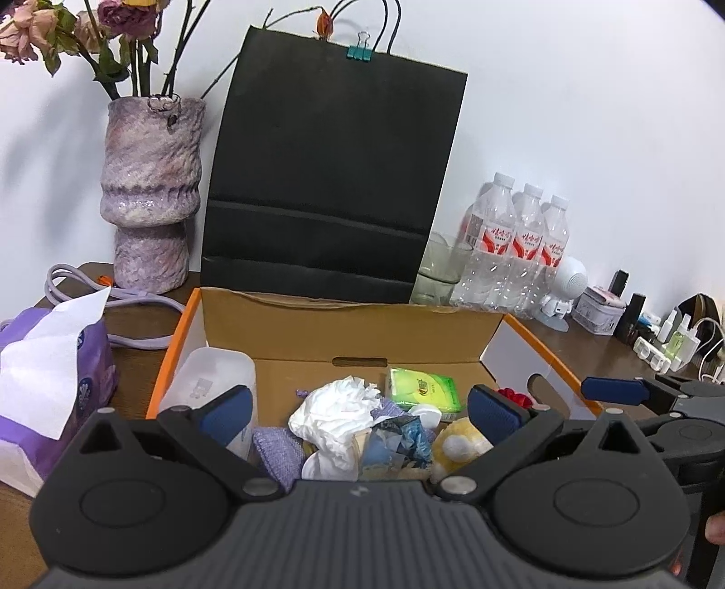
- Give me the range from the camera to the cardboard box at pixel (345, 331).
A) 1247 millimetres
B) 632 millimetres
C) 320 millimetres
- C
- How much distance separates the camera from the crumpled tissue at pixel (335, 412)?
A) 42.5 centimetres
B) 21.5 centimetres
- B
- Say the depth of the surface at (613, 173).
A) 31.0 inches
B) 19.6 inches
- B
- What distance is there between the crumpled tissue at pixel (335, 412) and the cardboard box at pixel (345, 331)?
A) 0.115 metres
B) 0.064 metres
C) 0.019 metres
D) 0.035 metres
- A
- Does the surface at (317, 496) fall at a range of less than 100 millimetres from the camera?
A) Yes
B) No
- A
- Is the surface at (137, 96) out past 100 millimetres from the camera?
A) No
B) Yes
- B
